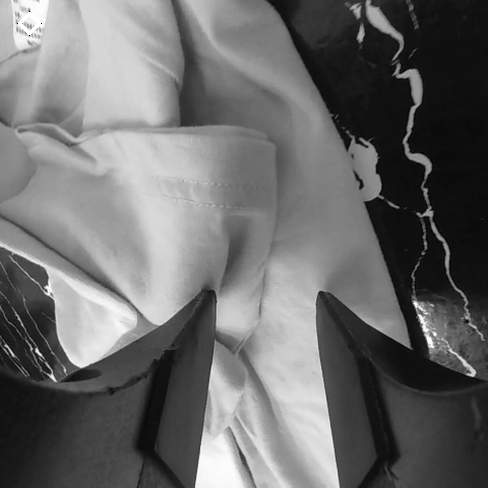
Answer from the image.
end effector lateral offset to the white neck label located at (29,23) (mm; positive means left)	+100
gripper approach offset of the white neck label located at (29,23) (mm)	100
